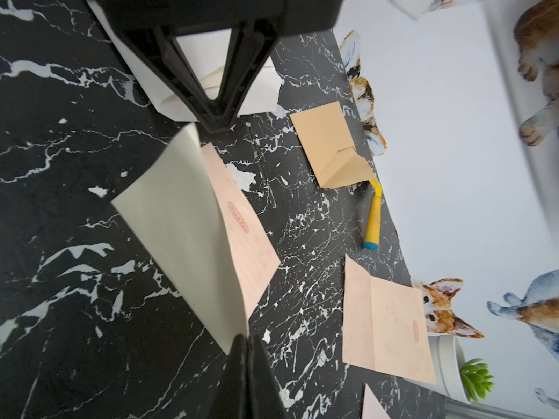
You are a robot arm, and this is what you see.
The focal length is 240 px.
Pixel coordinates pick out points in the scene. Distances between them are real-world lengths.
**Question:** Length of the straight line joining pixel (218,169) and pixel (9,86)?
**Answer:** 0.143 m

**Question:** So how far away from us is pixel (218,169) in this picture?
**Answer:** 0.219 m

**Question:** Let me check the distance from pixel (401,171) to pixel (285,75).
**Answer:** 0.412 m

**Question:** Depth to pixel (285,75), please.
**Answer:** 0.367 m

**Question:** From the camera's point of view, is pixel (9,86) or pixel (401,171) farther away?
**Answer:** pixel (401,171)

